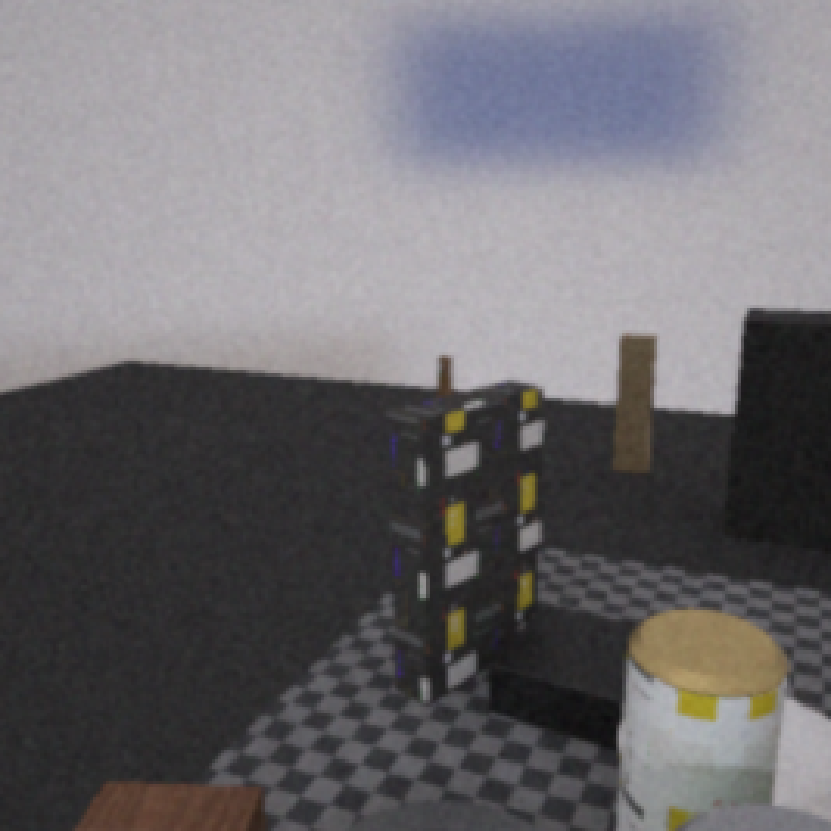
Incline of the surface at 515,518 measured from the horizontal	90°
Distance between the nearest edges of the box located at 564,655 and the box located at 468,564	7 mm
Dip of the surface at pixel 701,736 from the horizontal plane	90°
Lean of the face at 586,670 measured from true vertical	90°
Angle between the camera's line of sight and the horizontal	15°
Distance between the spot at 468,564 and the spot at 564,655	74 mm
